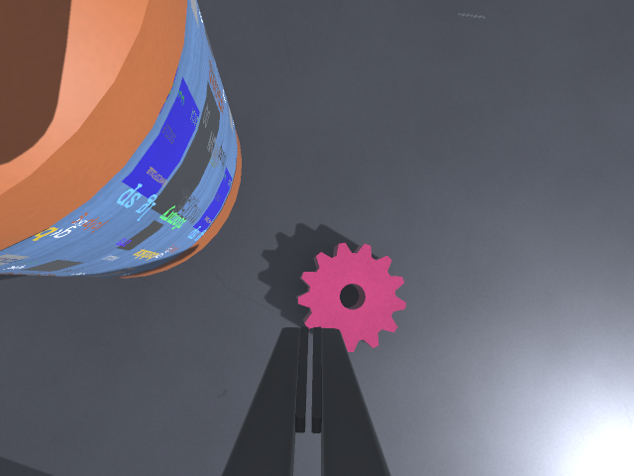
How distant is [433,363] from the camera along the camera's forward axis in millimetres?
146

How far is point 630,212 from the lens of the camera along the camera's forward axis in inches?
6.10

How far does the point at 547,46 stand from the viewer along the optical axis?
0.520 feet

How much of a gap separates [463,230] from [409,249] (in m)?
0.018

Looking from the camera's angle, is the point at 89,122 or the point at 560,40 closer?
the point at 89,122

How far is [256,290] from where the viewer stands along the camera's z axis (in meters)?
0.144

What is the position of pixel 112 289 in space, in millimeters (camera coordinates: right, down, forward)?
(-61, 15, 141)

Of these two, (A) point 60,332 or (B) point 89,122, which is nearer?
(B) point 89,122

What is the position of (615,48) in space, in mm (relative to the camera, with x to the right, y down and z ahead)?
(101, -64, 160)

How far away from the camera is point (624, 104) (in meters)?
0.158

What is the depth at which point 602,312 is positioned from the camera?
15.1cm

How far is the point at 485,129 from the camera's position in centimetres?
15.4

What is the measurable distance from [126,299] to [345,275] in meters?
0.066

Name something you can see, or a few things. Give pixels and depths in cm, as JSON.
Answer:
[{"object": "gear", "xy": [369, 295], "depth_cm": 13.5}]

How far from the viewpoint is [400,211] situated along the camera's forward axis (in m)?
0.149

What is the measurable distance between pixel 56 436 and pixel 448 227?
0.132 metres

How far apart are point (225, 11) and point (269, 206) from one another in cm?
6.5
